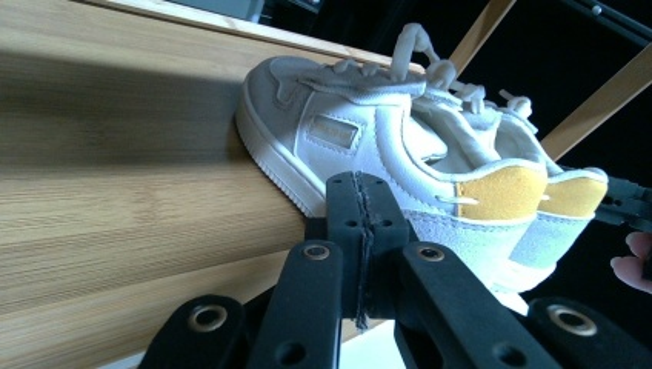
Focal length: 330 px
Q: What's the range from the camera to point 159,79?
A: Around 7.0 inches
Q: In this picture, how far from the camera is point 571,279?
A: Around 32.1 inches
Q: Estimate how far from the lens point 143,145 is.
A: Around 5.7 inches
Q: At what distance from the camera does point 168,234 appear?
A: Around 4.8 inches
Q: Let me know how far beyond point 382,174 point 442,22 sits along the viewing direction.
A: Around 44.6 inches
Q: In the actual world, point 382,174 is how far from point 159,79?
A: Around 5.4 inches
